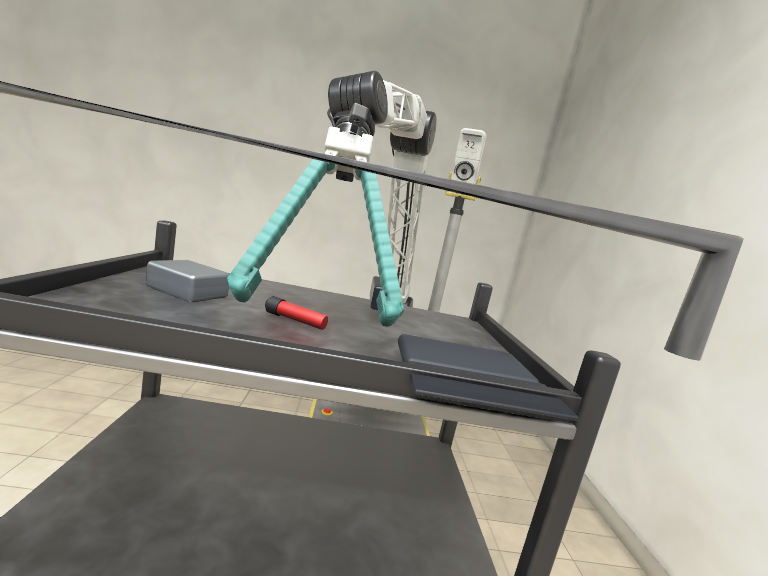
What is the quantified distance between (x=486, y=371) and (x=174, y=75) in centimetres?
324.5

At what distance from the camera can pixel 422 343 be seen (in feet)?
1.96

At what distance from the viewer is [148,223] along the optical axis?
2965 mm

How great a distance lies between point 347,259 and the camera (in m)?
3.10

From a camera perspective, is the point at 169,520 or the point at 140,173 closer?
the point at 169,520

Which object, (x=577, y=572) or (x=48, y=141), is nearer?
(x=577, y=572)

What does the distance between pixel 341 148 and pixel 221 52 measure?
281.4 centimetres

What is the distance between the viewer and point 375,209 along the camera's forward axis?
1.989ft

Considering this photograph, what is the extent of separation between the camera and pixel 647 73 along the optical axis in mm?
2034

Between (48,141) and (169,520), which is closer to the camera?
(169,520)

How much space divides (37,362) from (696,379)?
3104 millimetres

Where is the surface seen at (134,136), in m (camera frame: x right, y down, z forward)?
(-1.856, -1.127, 2.837)

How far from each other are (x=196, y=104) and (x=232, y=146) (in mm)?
377

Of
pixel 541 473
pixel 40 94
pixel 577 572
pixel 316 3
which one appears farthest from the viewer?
pixel 316 3

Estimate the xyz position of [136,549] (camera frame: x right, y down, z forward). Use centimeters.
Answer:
(-37.6, 39.8, 58.0)

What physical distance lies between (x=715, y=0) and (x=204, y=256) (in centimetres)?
335.1

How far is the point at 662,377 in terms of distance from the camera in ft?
5.20

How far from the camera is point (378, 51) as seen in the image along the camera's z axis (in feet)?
9.22

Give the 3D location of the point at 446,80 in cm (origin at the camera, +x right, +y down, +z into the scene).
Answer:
(47.1, -156.3, 287.3)

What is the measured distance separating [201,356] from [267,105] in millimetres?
2863

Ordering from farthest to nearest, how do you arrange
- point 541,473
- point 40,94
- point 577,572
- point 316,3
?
1. point 316,3
2. point 541,473
3. point 577,572
4. point 40,94

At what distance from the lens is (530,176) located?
3046mm

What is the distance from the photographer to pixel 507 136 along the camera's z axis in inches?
117.18
